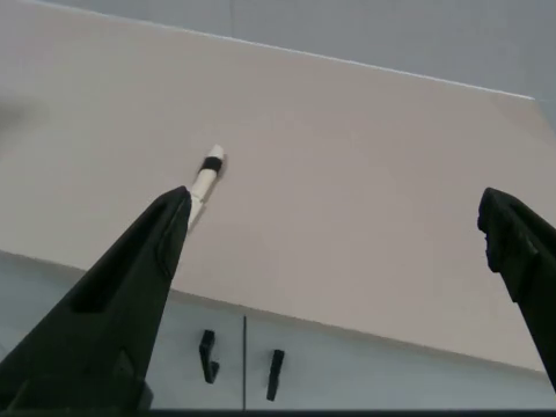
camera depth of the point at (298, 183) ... 472 mm
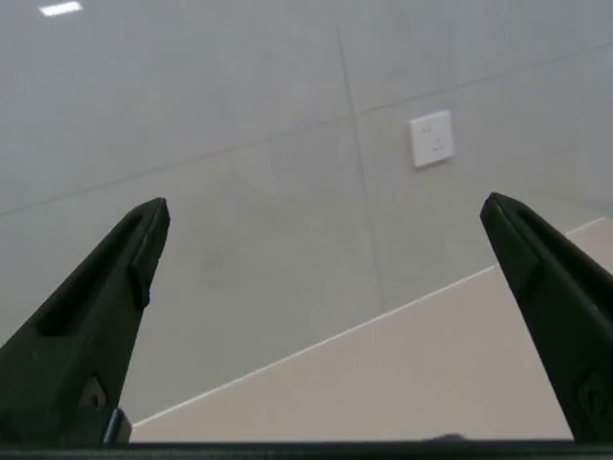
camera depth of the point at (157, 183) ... 549 mm
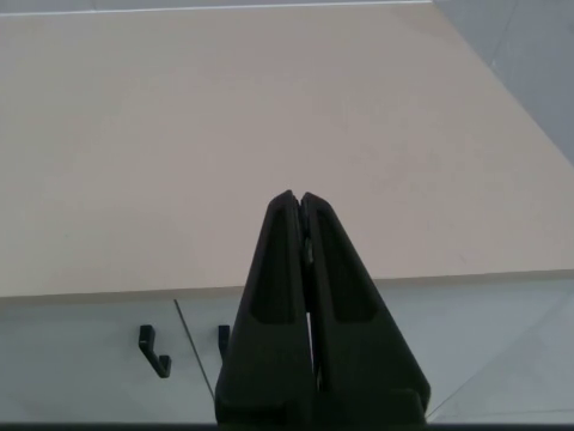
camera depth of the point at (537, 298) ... 397 mm
